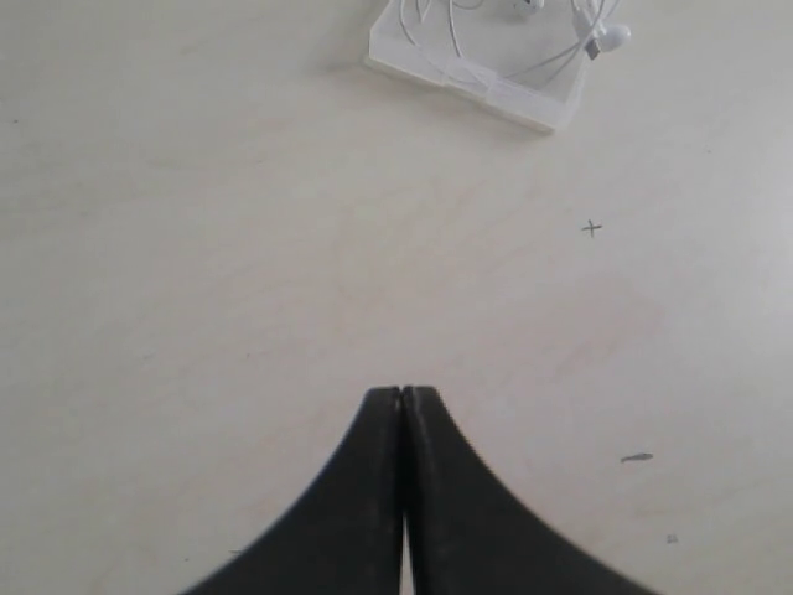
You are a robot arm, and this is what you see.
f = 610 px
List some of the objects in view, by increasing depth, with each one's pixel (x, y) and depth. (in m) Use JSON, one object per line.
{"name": "white plastic tray", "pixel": [497, 41], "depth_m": 0.337}
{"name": "white earphones", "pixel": [597, 36], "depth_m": 0.340}

